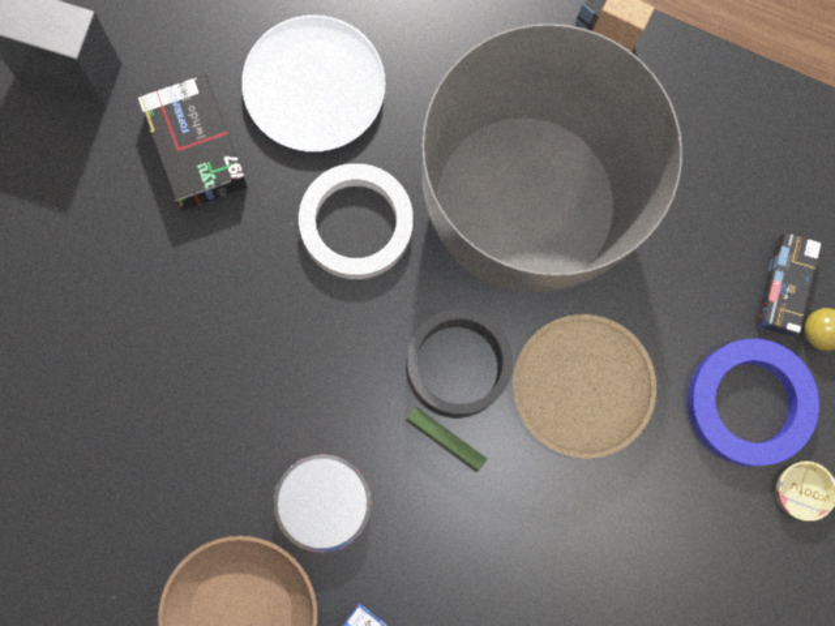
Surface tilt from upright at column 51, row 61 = 0 deg
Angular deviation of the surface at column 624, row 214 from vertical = 12 deg
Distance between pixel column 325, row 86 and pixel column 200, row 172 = 153 millimeters
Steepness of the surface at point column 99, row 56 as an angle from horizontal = 90 deg
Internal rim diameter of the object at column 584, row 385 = 123 millimeters
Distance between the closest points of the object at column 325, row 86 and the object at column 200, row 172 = 25 millimeters
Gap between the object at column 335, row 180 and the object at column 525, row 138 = 19 millimeters
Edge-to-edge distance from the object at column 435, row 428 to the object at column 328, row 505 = 63 millimeters
